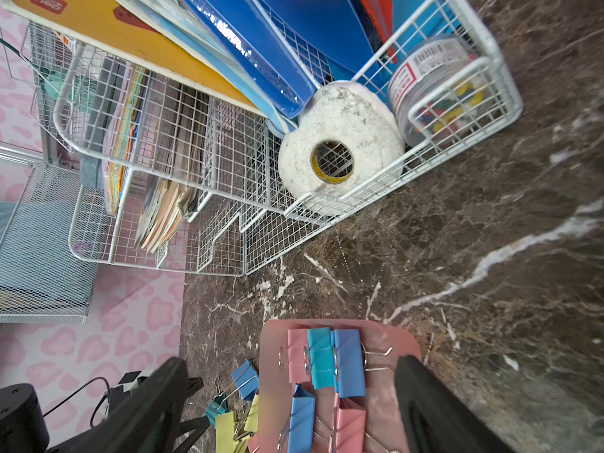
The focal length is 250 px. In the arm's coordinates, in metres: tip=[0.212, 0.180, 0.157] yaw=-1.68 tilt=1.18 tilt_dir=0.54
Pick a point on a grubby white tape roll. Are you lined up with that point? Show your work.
Grubby white tape roll: pixel (347, 140)
Going straight down, the gripper lands at: (468, 355)
Offset right in the image ≈ -0.030 m
Offset up in the image ≈ 0.156 m
Image right, in the arm's axes = (cos(yaw), sin(yaw)) = (cos(-1.68), sin(-1.68)) = (-0.109, -0.994)
Image up, in the arm's axes = (-sin(yaw), cos(yaw)) = (0.994, -0.109)
Move = offset right × image right + offset up × image up = -0.030 × (-0.109, -0.994) + 0.156 × (0.994, -0.109) = (0.158, 0.013) m
Target = tip + move = (0.212, 0.180) + (0.158, 0.013) = (0.370, 0.193) m
Distance to move = √(0.158² + 0.013²) = 0.159 m
Lined up (within 0.02 m)? 0.159 ≥ 0.02, so no
